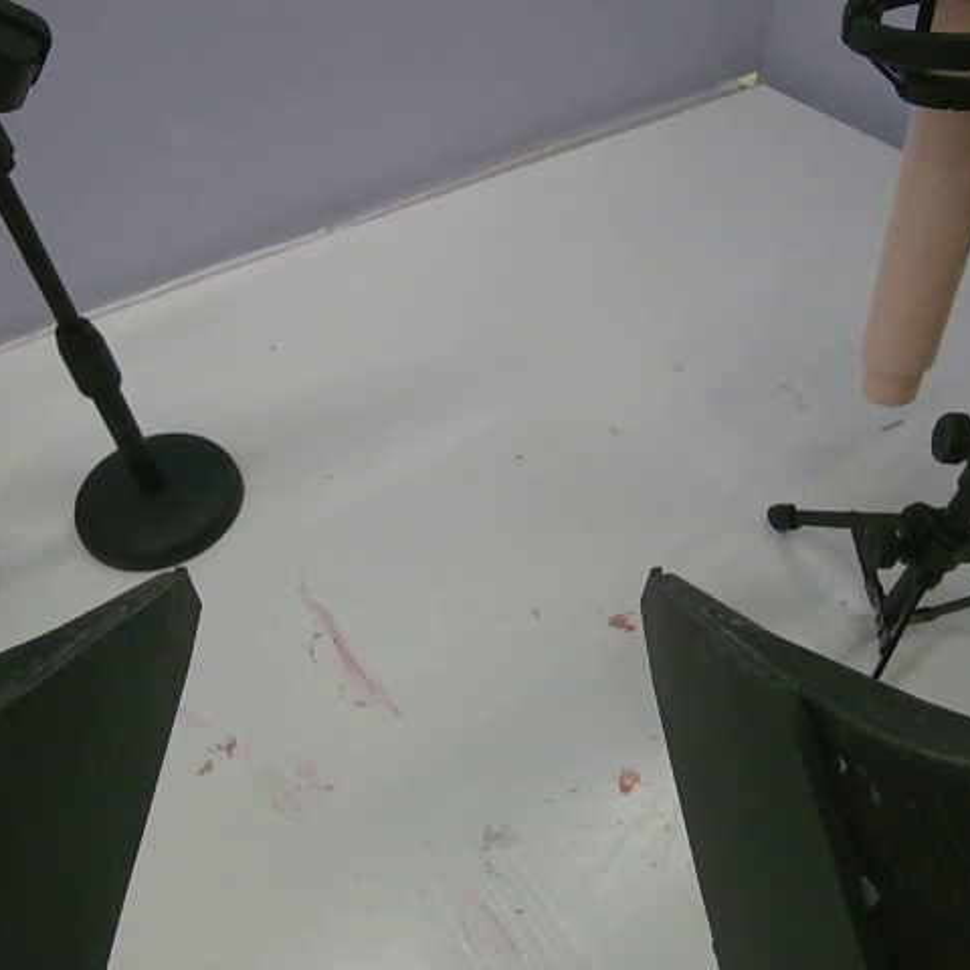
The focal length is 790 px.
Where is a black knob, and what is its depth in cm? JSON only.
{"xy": [956, 429], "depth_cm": 32.4}
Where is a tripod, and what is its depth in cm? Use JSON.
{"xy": [928, 540], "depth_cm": 37.9}
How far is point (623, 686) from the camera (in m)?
0.432
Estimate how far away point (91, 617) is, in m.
0.119
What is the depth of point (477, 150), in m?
0.789
